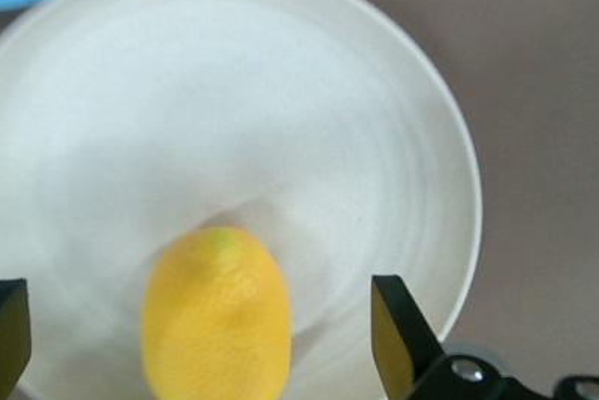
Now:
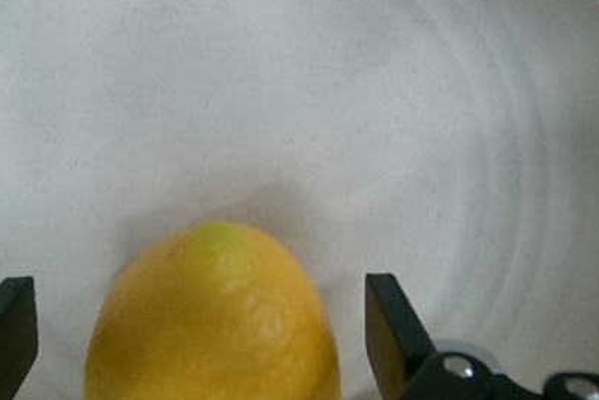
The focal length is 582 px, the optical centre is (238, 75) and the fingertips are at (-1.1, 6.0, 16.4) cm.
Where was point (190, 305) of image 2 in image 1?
[204, 277]
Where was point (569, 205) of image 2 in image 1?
[438, 216]
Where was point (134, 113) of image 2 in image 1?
[165, 154]
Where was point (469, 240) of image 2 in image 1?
[378, 234]
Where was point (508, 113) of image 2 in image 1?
[404, 159]
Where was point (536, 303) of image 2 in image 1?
[418, 273]
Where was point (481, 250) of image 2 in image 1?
[385, 241]
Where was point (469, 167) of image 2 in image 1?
[379, 189]
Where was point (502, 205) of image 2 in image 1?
[398, 214]
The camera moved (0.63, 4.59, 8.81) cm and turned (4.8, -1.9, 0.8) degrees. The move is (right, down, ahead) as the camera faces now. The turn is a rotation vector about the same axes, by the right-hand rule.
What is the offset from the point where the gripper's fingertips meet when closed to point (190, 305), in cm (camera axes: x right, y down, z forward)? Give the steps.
In image 1: (204, 277)
Lens distortion: small
Corrected for the turn = (204, 277) rotated by (-4.8, 1.9, -0.8) degrees = (226, 333)
Disparity in x = 226 - 190 = 36 px
Pixels from centre = 226 - 238 = -12 px
Depth = (focal length × move right - pixels from centre × move ahead) / disparity = (582 × 0.63 - (-12) × 8.81) / 36 = (366.66 - (-105.72)) / 36 = 472.38 / 36 = 13.1 cm
Right of the camera = (x - centre x) × depth / focal length = (190 - 238) × 13.1 / 582 = -1.1 cm
Down from the camera = (y - centre y) × depth / focal length = (305 - 75) × 13.1 / 582 = 5.2 cm
Offset = (right, down, depth) - fingertips = (-1.1, 5.2, 13.1) - (-1.1, 6.0, 16.4) = (0.0, -0.8, -3.3) cm
Between the fingers? maybe
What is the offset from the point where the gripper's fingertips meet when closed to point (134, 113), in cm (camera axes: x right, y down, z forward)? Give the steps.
In image 1: (165, 154)
Lens distortion: small
Corrected for the turn = (165, 154) rotated by (-4.8, 1.9, -0.8) degrees = (185, 205)
Disparity in y = 205 - 113 = 92 px
Pixels from centre = 205 - 75 = 130 px
Depth = (focal length × move down - pixels from centre × move ahead) / disparity = (582 × 4.59 - 130 × 8.81) / 92 = (2671.38 - 1145.3) / 92 = 1526.08 / 92 = 16.6 cm
Right of the camera = (x - centre x) × depth / focal length = (134 - 238) × 16.6 / 582 = -3.0 cm
Down from the camera = (y - centre y) × depth / focal length = (113 - 75) × 16.6 / 582 = 1.1 cm
Offset = (right, down, depth) - fingertips = (-3.0, 1.1, 16.6) - (-1.1, 6.0, 16.4) = (-1.9, -4.9, 0.2) cm
Between the fingers? no
